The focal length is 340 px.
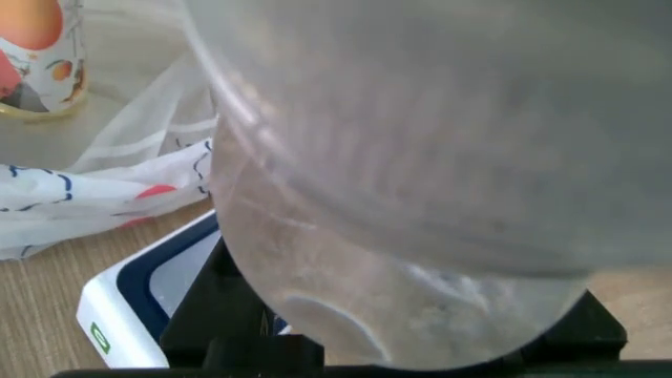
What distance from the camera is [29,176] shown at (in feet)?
0.560

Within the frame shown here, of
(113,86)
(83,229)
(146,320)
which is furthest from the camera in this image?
(113,86)

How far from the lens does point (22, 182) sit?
0.171 m

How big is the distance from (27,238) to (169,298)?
0.104m

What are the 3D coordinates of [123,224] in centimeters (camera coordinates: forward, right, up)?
(23.6, -14.5, -2.5)

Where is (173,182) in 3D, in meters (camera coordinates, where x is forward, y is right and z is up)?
(0.228, -0.107, 0.004)

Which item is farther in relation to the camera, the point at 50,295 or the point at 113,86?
the point at 113,86

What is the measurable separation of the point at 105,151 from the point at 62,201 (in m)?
0.077

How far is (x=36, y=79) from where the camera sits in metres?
0.244

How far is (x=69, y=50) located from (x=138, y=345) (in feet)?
0.712

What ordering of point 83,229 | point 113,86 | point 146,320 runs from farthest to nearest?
point 113,86
point 83,229
point 146,320

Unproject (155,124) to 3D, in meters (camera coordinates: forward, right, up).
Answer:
(0.292, -0.152, 0.054)

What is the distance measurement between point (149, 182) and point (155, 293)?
0.073m

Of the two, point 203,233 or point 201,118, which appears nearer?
point 203,233

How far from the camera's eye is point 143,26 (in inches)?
13.05

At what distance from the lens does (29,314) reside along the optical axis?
186 millimetres

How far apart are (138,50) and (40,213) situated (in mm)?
195

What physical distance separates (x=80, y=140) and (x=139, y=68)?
0.097 m

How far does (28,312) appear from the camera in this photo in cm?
18.7

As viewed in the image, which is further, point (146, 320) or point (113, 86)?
point (113, 86)

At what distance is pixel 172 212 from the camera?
0.852ft

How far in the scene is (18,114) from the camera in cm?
24.0

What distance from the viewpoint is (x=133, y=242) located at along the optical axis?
0.772 feet
